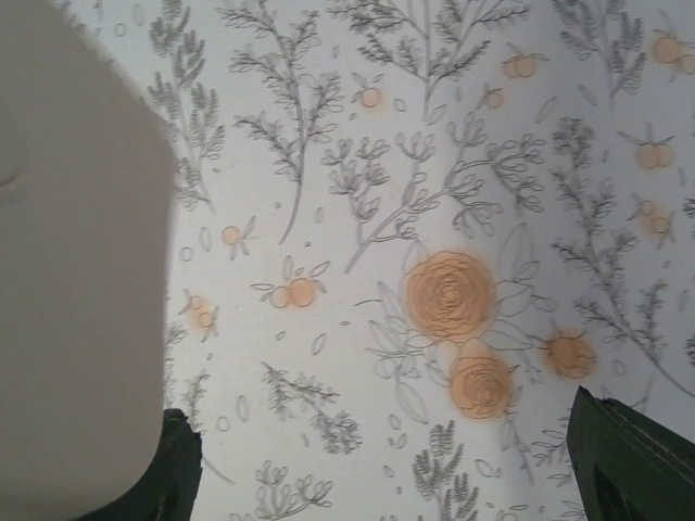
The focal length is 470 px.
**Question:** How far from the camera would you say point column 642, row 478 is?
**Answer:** About 0.072 m

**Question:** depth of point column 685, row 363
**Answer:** About 0.181 m

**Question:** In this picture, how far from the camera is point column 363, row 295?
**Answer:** About 0.206 m

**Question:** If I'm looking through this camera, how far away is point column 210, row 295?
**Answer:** About 0.219 m

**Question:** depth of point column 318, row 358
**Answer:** About 0.208 m

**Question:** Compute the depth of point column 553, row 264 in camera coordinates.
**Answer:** About 0.193 m

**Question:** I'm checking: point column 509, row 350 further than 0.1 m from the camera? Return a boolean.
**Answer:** True

